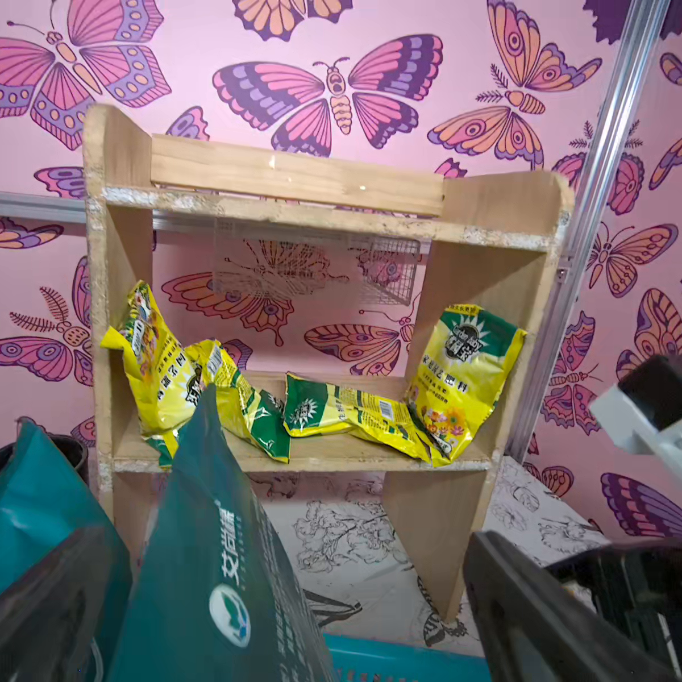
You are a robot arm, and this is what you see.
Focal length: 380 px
What lateral offset separates the blue basket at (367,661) from the gripper's fingertips (m)?
right 0.065
Is 0.22 metres more than the distance from the fingertips to the big teal sack at (41,503)? Answer yes or no.
yes
How far forward of the tool tip is the blue basket, along the tool axis (m)? Digits only.
0.100
